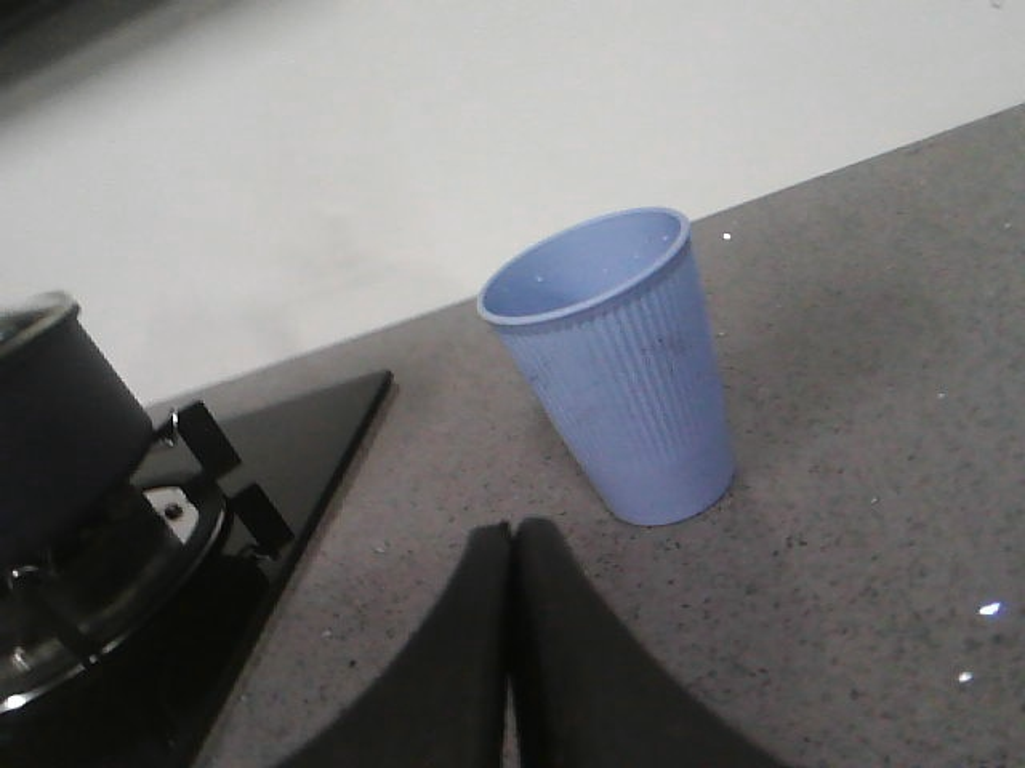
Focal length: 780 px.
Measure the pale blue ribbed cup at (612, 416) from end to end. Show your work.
Physical size ~ 12.1 cm
Opposite edges: (575, 225), (634, 522)
Apparent size = sqrt((634 - 575)**2 + (522 - 225)**2) = 303 px
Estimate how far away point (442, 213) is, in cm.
60.1
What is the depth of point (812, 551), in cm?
26.7
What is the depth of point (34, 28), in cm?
56.8
